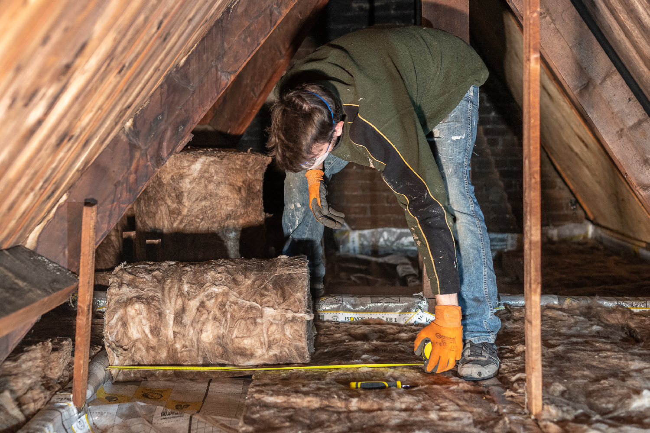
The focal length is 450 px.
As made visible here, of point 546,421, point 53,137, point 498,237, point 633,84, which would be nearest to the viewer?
point 53,137

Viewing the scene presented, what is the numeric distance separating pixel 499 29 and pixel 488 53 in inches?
26.8

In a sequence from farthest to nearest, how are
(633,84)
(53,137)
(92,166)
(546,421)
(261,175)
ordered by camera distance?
(261,175), (633,84), (92,166), (546,421), (53,137)

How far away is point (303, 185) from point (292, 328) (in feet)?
2.13

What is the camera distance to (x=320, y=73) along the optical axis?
147 centimetres

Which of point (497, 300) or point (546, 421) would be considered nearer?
point (546, 421)

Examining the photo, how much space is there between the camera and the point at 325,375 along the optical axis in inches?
60.2

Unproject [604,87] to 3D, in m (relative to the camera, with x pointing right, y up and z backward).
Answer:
(1.15, 0.53, -1.87)

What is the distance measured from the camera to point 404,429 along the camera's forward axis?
3.96 feet

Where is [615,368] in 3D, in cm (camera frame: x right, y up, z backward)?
(94, -49, -147)

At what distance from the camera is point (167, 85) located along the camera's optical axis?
160cm

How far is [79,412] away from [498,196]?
3.65m

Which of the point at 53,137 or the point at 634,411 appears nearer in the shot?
the point at 53,137

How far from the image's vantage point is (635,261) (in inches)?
123

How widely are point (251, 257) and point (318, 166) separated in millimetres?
860

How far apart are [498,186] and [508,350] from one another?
2652 millimetres

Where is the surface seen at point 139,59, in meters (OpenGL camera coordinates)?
(-0.48, 0.40, -1.16)

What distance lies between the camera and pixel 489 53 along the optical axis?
3715 millimetres

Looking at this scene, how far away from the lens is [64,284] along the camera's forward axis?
1.25 metres

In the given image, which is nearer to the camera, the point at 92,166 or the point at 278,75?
the point at 92,166

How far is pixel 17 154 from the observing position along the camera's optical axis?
90 cm

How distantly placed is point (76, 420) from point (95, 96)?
3.02 feet

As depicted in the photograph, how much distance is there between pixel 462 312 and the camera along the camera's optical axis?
1643 millimetres
